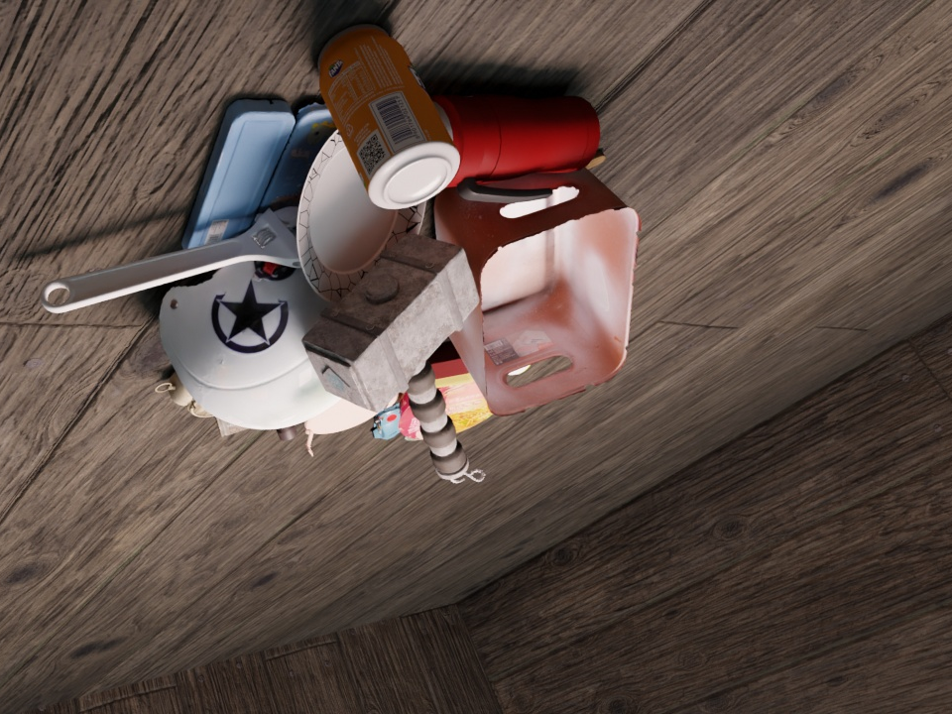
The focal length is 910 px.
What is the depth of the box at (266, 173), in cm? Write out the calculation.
Edges: (181, 246), (325, 107)
Real span across the line of sight ≈ 19.1 cm
Span in pixels = √((325 - 181)² + (246 - 107)²) = 200 px
Depth = focal length × real span / span in pixels = 910 × 19.1 / 200 = 86.9 cm
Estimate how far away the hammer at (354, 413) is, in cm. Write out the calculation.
Edges: (280, 437), (454, 349)
Real span across the line of sight ≈ 26.8 cm
Span in pixels = √((454 - 280)² + (437 - 349)²) = 195 px
Depth = focal length × real span / span in pixels = 910 × 26.8 / 195 = 125.1 cm
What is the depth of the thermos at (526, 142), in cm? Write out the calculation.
Edges: (453, 143), (599, 143)
Real span across the line of sight ≈ 14.2 cm
Span in pixels = 599 - 453 = 146 px
Depth = focal length × real span / span in pixels = 910 × 14.2 / 146 = 88.5 cm
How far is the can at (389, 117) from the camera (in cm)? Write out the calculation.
Edges: (346, 29), (426, 201)
Real span across the line of sight ≈ 15.5 cm
Span in pixels = √((426 - 346)² + (201 - 29)²) = 190 px
Depth = focal length × real span / span in pixels = 910 × 15.5 / 190 = 74.2 cm
